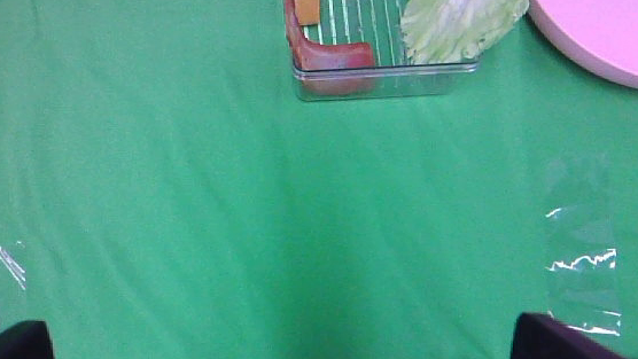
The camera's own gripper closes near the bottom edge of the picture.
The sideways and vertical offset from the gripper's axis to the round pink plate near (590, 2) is 24.1 cm to the right and 6.4 cm up.
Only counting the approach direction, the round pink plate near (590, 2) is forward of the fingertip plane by 35.8 cm.
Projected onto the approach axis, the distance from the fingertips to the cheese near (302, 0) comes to 33.4 cm.
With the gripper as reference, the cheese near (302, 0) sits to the right.
